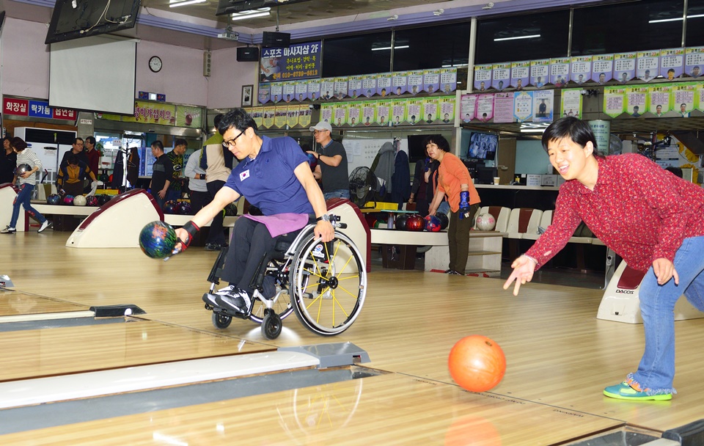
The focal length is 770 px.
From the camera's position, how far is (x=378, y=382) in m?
2.95

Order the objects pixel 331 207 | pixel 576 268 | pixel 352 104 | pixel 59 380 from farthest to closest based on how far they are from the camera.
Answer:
1. pixel 352 104
2. pixel 576 268
3. pixel 331 207
4. pixel 59 380

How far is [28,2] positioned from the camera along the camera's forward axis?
11.4 m

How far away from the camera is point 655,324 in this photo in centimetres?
272

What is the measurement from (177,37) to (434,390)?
40.1ft

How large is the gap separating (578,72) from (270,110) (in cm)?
583

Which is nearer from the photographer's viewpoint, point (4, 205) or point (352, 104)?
point (4, 205)

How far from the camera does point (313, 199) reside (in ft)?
12.4

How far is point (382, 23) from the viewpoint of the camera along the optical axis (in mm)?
12133

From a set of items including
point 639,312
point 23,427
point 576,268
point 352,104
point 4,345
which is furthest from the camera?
point 352,104

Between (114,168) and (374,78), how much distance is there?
4914 millimetres

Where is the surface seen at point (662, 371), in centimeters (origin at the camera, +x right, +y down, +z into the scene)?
(113, 54, 281)

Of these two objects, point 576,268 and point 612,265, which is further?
point 576,268

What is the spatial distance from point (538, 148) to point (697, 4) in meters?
4.37

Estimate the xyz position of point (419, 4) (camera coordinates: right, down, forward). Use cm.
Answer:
(101, -329, 1163)

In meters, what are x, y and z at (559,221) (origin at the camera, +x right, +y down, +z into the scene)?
(0.79, -0.01, 2.94)

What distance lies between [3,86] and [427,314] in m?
10.1

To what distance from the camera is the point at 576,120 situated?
2707mm

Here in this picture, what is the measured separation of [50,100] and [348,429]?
1194 cm

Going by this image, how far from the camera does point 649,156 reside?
11555mm

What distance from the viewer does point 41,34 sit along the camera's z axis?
12852mm

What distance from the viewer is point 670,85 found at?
9.23 meters

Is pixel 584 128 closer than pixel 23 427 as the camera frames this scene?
No
